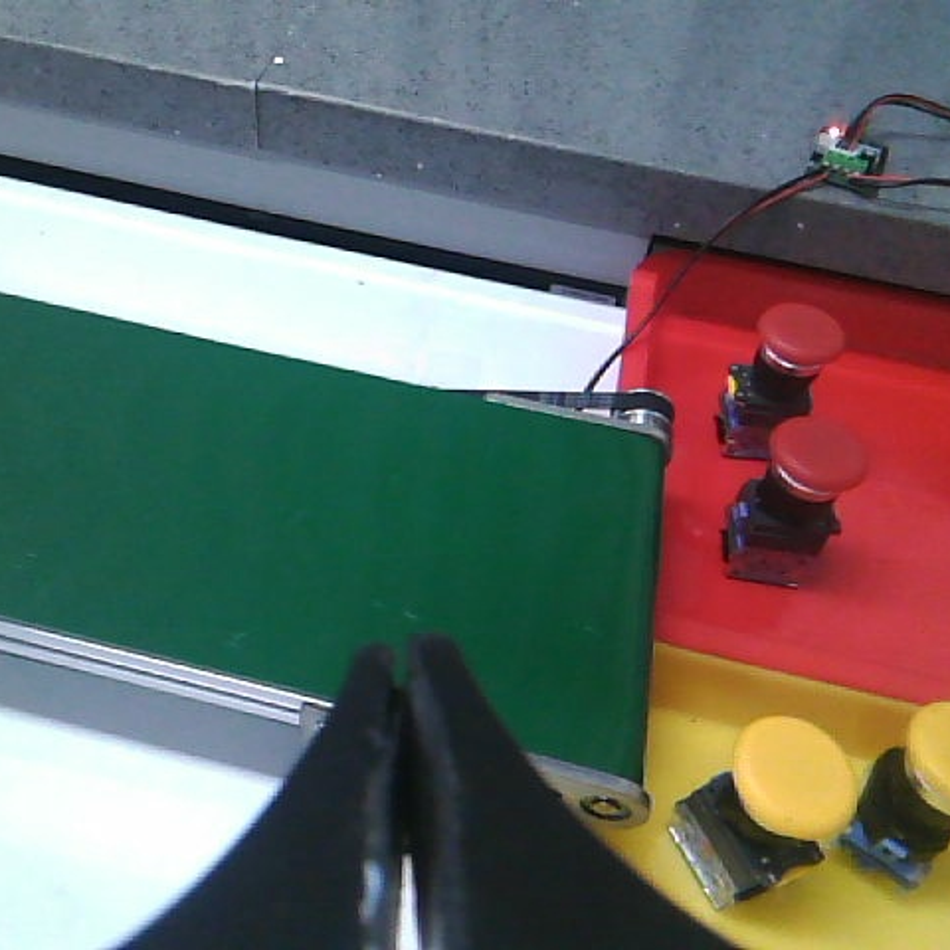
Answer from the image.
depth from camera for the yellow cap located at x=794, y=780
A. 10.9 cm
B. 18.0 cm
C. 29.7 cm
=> C.
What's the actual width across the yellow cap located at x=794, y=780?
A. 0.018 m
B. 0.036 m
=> B.
